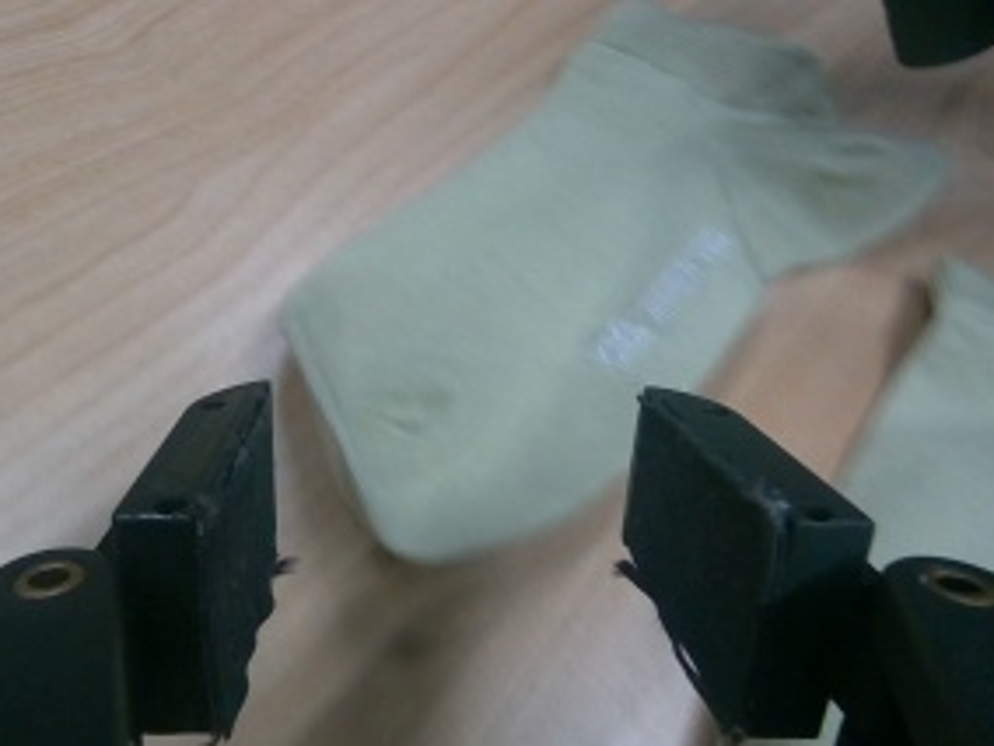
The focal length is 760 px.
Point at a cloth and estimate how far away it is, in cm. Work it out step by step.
Position in the image: (551, 288)
Opposite edges: (488, 154), (690, 386)
Size in the image = √((690 − 488)² + (386 − 154)²) = 308 px
Real size ≈ 7.5 cm
Depth = focal length × real size ÷ size in the image = 760 × 7.5 ÷ 308 = 18.5 cm
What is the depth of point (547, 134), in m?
0.196
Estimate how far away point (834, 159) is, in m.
0.208
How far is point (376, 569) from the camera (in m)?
0.136
